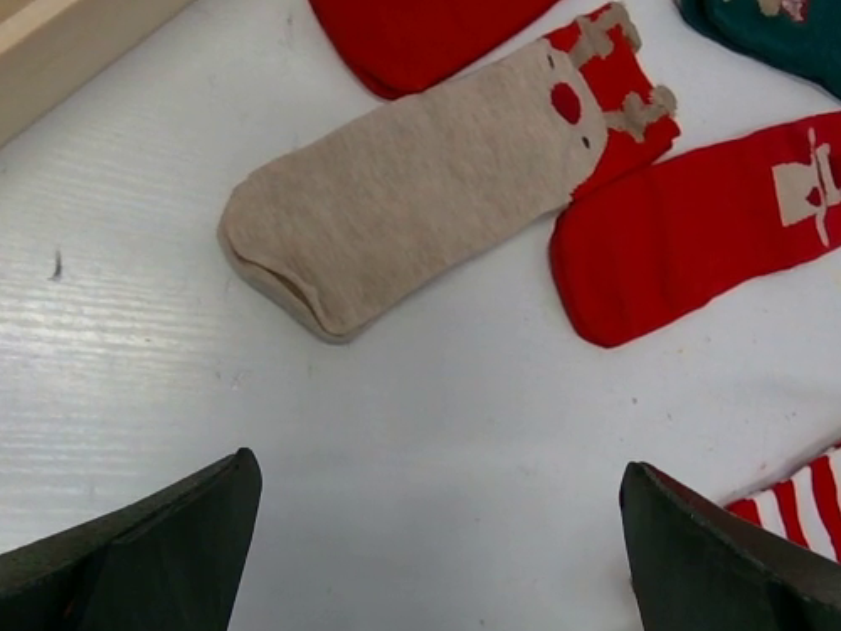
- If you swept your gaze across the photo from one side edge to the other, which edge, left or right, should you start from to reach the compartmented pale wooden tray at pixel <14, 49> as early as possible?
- left
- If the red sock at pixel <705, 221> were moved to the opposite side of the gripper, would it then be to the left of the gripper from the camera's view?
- yes
